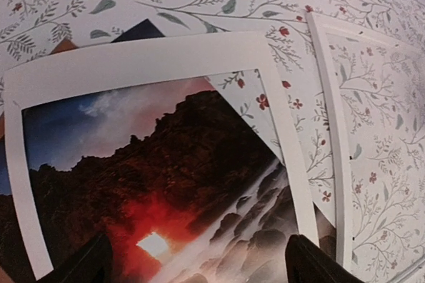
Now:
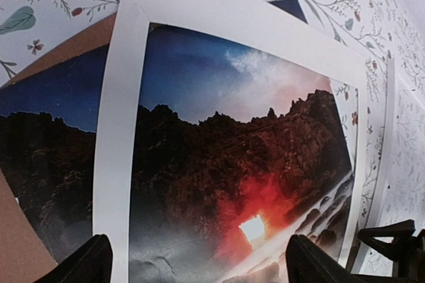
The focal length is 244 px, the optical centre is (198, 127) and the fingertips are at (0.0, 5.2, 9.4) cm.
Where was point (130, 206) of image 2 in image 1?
[44, 240]
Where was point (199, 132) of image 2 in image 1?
[73, 176]
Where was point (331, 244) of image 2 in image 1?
[278, 244]
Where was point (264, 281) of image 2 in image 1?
out of view
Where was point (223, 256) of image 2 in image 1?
[133, 272]
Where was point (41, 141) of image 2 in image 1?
out of view
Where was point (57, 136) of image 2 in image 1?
out of view
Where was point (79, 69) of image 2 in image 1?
out of view
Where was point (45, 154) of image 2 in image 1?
out of view
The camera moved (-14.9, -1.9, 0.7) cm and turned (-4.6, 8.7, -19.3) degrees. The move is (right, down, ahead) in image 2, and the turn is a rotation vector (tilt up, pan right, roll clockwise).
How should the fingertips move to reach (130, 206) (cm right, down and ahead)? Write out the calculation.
Same point in image 1: (44, 240)
Lens distortion: too large to triangulate
Depth ≈ 15.5 cm
Right of the camera ≈ -4.6 cm
Down from the camera ≈ 5.4 cm
Offset = (right, down, depth) - fingertips = (-4.6, 5.4, 15.5) - (0.0, 5.2, 9.4) = (-4.6, 0.2, 6.1) cm
Between the fingers? no
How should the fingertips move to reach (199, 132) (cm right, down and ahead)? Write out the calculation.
Same point in image 1: (73, 176)
Lens distortion: too large to triangulate
Depth ≈ 17.5 cm
Right of the camera = (x - centre x) × depth / focal length = (199 - 198) × 17.5 / 244 = 0.1 cm
Down from the camera = (y - centre y) × depth / focal length = (132 - 127) × 17.5 / 244 = 0.4 cm
Offset = (right, down, depth) - fingertips = (0.1, 0.4, 17.5) - (0.0, 5.2, 9.4) = (0.1, -4.8, 8.1) cm
Between the fingers? no
